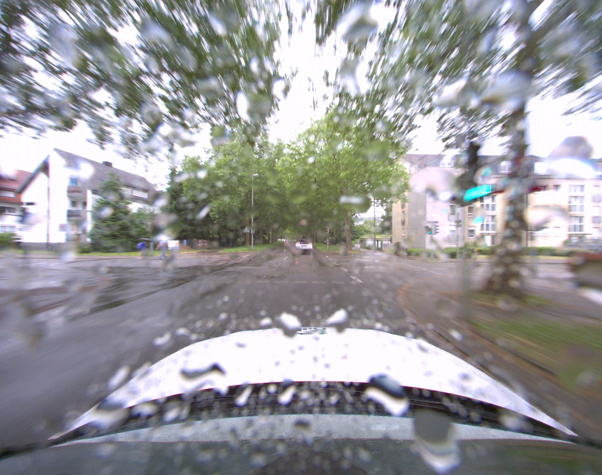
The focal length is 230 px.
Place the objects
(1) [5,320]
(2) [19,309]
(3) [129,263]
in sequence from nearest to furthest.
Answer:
(1) [5,320]
(2) [19,309]
(3) [129,263]

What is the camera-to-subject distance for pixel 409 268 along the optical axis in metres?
13.3

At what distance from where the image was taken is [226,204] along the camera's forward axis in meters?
31.7

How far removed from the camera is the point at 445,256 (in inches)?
855

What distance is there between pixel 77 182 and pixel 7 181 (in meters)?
33.7

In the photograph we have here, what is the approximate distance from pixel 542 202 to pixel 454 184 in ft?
124

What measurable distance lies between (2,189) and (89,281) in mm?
5240

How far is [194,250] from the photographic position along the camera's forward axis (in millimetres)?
35015

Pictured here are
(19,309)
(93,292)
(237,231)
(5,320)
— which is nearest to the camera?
(5,320)

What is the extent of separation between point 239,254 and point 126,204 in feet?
54.0

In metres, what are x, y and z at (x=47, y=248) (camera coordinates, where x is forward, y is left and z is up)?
(29.66, 31.40, -1.32)

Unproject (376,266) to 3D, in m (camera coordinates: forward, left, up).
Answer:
(13.48, -4.37, -1.68)

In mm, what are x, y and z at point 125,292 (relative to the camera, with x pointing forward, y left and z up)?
(6728, 4966, -1555)

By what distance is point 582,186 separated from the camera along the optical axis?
30.1m

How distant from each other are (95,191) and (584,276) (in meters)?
41.4

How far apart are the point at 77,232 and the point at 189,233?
12.8 meters

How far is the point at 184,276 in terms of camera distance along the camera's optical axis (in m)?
9.92

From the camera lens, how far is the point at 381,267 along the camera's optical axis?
44.7 ft

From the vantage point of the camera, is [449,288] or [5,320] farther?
[449,288]

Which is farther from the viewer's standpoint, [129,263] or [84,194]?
[84,194]

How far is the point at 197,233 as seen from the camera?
41291mm

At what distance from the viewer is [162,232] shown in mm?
33608
